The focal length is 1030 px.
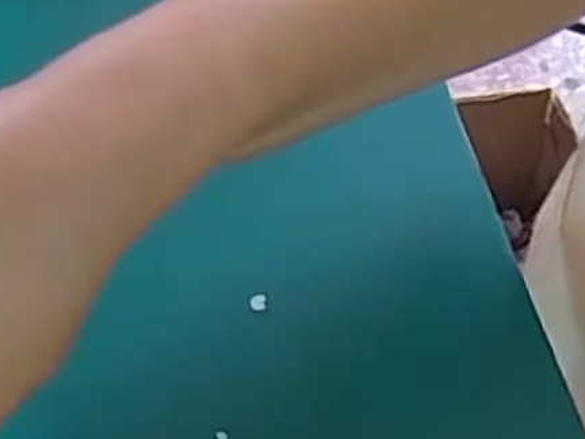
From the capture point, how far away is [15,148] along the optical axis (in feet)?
0.650

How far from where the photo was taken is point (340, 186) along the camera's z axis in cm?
33.8

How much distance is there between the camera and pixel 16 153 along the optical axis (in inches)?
7.78

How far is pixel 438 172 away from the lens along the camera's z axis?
0.341 m

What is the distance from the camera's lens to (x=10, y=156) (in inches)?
7.76

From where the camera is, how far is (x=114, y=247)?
19.9cm
